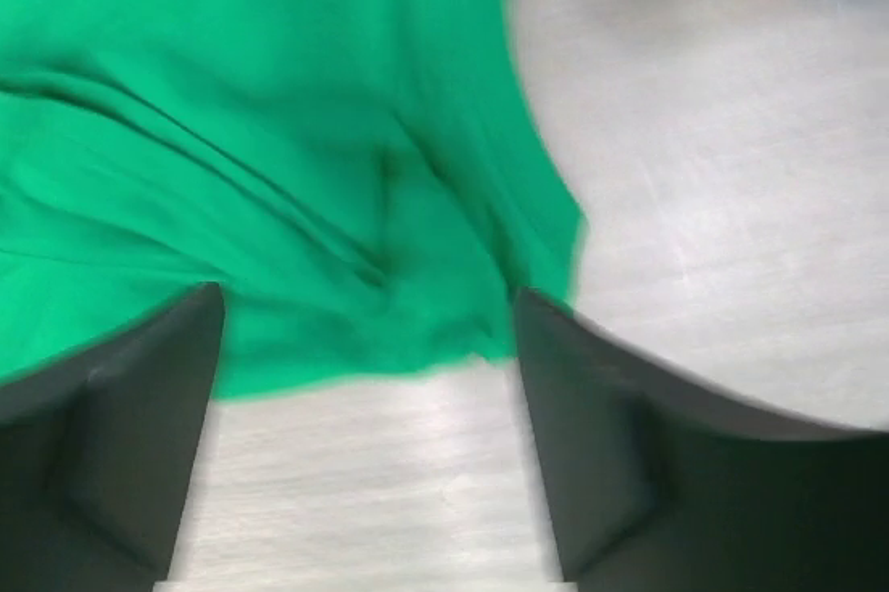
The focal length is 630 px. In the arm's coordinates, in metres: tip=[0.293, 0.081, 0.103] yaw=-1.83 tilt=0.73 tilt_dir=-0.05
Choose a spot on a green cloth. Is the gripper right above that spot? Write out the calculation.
Green cloth: pixel (160, 68)
Spot straight below the gripper: (411, 240)
Offset right in the image ~ -0.095 m
Offset up in the image ~ 0.063 m
Image right, in the arm's axes = (cos(yaw), sin(yaw)) = (cos(-1.83), sin(-1.83)) = (-0.256, -0.967)
Image up, in the arm's axes = (-sin(yaw), cos(yaw)) = (0.967, -0.256)
Move = offset right * image right + offset up * image up = -0.095 * (-0.256, -0.967) + 0.063 * (0.967, -0.256) = (0.085, 0.076) m
Goal = tip + move = (0.293, 0.081) + (0.085, 0.076) = (0.378, 0.157) m
Distance to move = sqrt(0.085**2 + 0.076**2) = 0.114 m
Lined up (within 0.02 m)? 0.114 >= 0.02, so no
